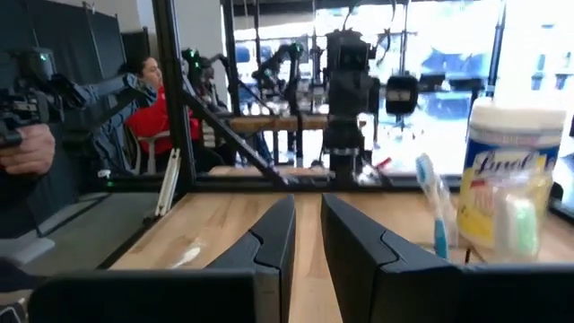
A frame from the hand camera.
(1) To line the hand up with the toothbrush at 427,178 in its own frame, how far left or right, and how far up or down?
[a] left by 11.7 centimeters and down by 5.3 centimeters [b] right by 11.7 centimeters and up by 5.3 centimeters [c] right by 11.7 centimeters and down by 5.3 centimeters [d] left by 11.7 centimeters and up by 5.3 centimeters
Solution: c
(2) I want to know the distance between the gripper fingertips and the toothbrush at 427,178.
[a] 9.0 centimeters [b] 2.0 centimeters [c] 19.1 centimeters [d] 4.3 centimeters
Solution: c
